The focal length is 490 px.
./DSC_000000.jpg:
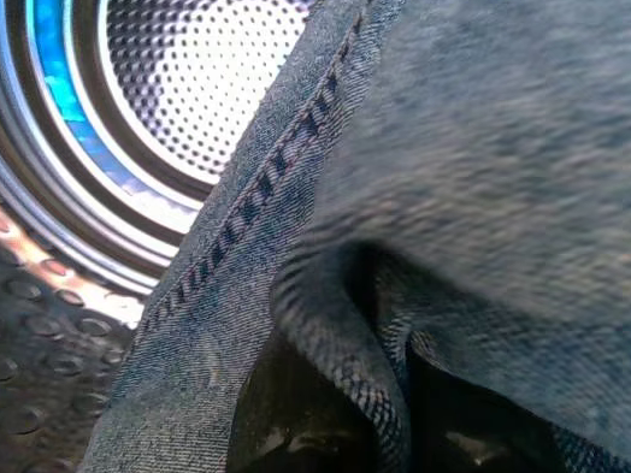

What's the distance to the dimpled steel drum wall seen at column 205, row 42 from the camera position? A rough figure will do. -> approx. 526 millimeters
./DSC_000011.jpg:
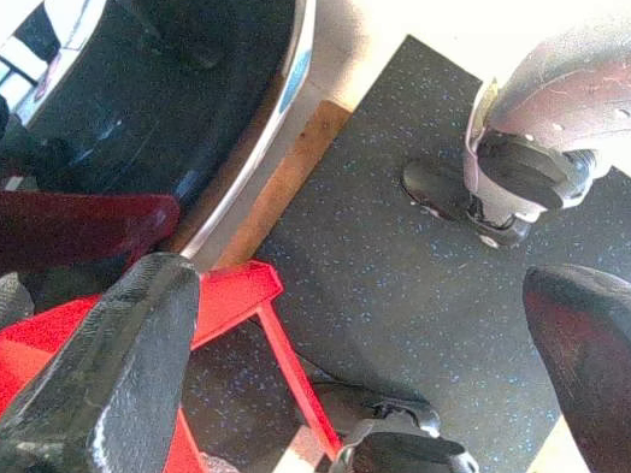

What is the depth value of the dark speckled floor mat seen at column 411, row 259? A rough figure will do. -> approx. 685 millimeters
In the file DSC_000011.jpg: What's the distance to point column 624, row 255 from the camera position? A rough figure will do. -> approx. 685 millimeters
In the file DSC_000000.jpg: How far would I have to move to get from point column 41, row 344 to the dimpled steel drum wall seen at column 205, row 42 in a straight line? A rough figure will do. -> approx. 340 millimeters
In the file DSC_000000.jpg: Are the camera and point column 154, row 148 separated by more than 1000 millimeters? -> nope
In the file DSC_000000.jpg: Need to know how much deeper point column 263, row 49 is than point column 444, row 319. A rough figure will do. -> approx. 475 millimeters
